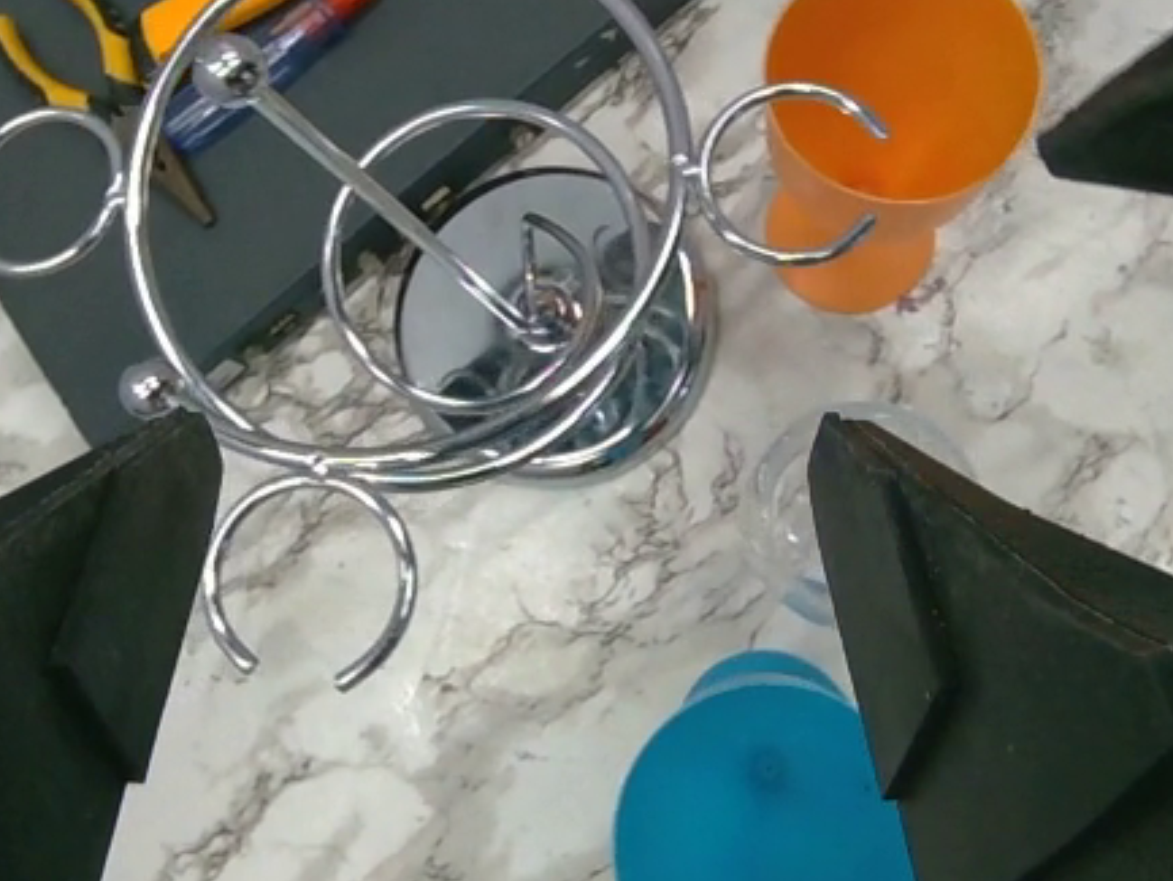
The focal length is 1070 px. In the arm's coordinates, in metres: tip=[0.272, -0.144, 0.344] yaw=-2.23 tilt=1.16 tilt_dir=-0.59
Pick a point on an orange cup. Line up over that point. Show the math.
Orange cup: at (908, 31)
Where the gripper would land: (672, 552)
Gap right in the image ~ 0.096 m
Gap up in the image ~ 0.165 m
Image right, in the arm's axes = (cos(yaw), sin(yaw)) = (cos(-2.23), sin(-2.23)) = (-0.612, -0.790)
Image up, in the arm's axes = (-sin(yaw), cos(yaw)) = (0.790, -0.612)
Move = gap right * image right + gap up * image up = 0.096 * (-0.612, -0.790) + 0.165 * (0.790, -0.612) = (0.072, -0.177) m
Target = tip + move = (0.272, -0.144) + (0.072, -0.177) = (0.344, -0.321) m
Length of the move = sqrt(0.072**2 + (-0.177)**2) = 0.191 m
Lined up before the move (within 0.02 m)? 0.191 >= 0.02, so no
